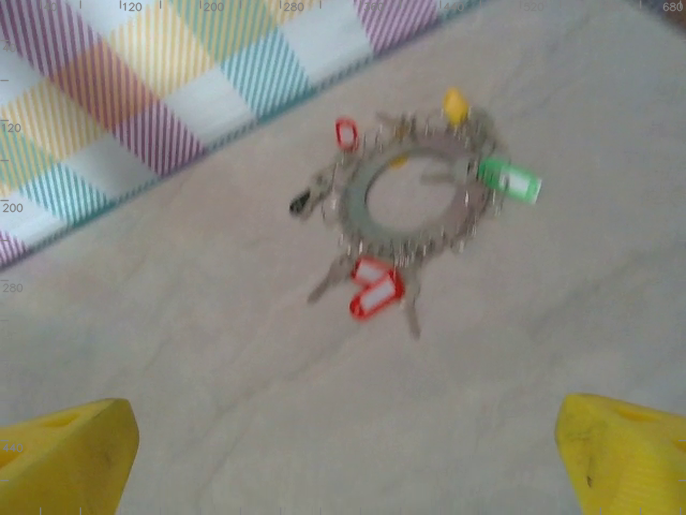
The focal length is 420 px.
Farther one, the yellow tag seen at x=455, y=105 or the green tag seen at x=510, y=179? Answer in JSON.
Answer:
{"value": "yellow tag"}
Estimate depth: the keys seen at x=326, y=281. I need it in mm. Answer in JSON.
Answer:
{"value_mm": 370}
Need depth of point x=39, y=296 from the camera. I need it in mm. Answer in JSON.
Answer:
{"value_mm": 568}
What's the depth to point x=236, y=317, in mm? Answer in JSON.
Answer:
{"value_mm": 395}
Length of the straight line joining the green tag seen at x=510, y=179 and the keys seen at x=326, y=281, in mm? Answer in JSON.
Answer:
{"value_mm": 172}
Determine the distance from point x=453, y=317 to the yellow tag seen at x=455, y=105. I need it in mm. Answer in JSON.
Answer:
{"value_mm": 201}
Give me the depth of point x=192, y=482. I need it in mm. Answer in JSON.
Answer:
{"value_mm": 329}
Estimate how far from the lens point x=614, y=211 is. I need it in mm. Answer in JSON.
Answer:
{"value_mm": 293}
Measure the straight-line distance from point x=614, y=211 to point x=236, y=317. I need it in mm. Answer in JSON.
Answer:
{"value_mm": 319}
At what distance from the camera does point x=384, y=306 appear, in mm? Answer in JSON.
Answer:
{"value_mm": 333}
